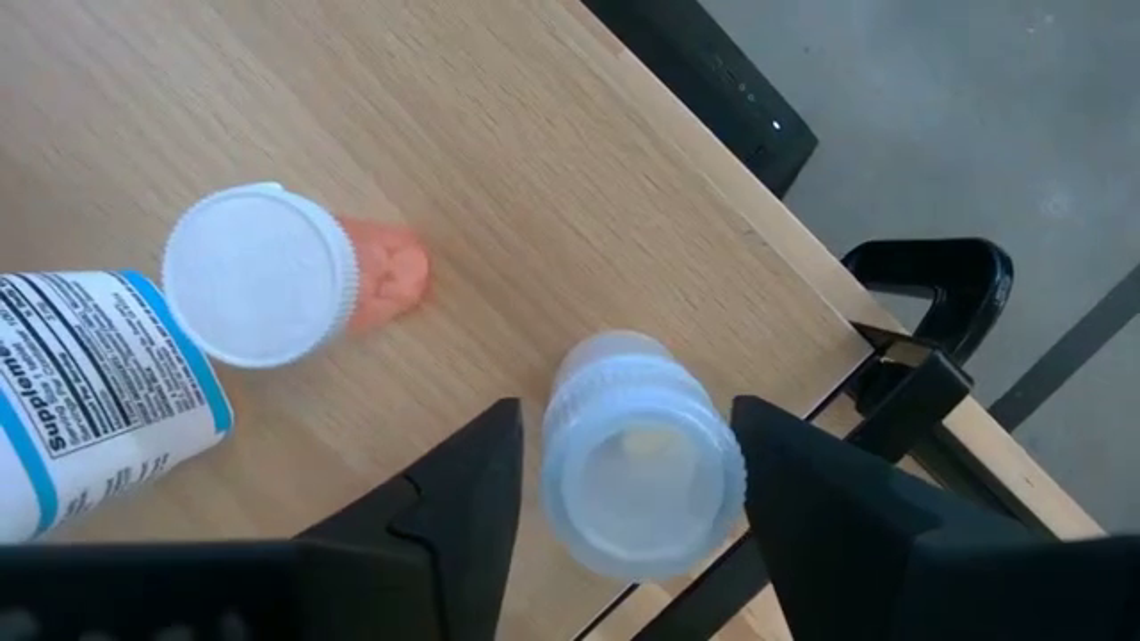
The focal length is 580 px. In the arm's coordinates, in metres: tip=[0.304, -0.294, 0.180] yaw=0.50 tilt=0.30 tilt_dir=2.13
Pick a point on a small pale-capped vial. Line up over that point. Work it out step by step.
Small pale-capped vial: at (643, 453)
Spot straight below the gripper: (639, 420)
Offset right in the image: about 0.000 m
Offset up in the image: about -0.001 m
Image right, in the arm's axes = (cos(yaw), sin(yaw)) = (cos(0.50), sin(0.50)) = (0.878, 0.479)
Image up, in the arm's axes = (-sin(yaw), cos(yaw)) = (-0.479, 0.878)
Move = offset right * image right + offset up * image up = 0.000 * (0.878, 0.479) + (-0.001) * (-0.479, 0.878) = (0.000, -0.001) m
Goal = tip + move = (0.304, -0.294) + (0.000, -0.001) = (0.304, -0.295) m
Length of the move = sqrt(0.000^2 + (-0.001)^2) = 0.001 m
Already lined up (within 0.02 m)? 0.001 < 0.02, so yes
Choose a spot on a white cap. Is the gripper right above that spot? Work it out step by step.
White cap: at (268, 276)
Spot straight below the gripper: (639, 420)
Offset right in the image: about -0.055 m
Offset up in the image: about 0.027 m
Image right, in the arm's axes = (cos(yaw), sin(yaw)) = (cos(0.50), sin(0.50)) = (0.878, 0.479)
Image up, in the arm's axes = (-sin(yaw), cos(yaw)) = (-0.479, 0.878)
Move = offset right * image right + offset up * image up = -0.055 * (0.878, 0.479) + 0.027 * (-0.479, 0.878) = (-0.061, -0.003) m
Goal = tip + move = (0.304, -0.294) + (-0.061, -0.003) = (0.243, -0.297) m
Length of the move = sqrt((-0.061)^2 + (-0.003)^2) = 0.061 m
Lined up (within 0.02 m)? 0.061 >= 0.02, so no
